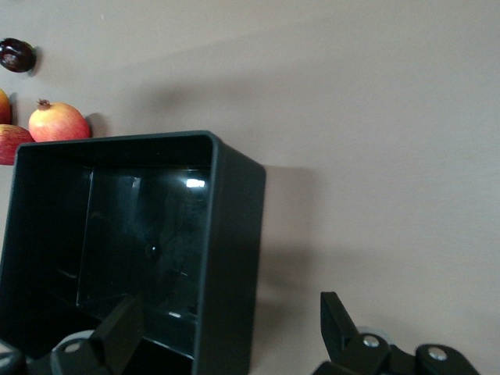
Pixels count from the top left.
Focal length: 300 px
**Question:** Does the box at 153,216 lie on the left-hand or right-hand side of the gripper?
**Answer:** Left

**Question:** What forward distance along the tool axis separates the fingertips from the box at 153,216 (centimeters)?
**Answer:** 22 centimeters

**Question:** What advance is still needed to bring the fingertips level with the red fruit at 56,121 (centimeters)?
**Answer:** 28 centimeters

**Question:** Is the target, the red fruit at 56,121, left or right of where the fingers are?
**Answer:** Left

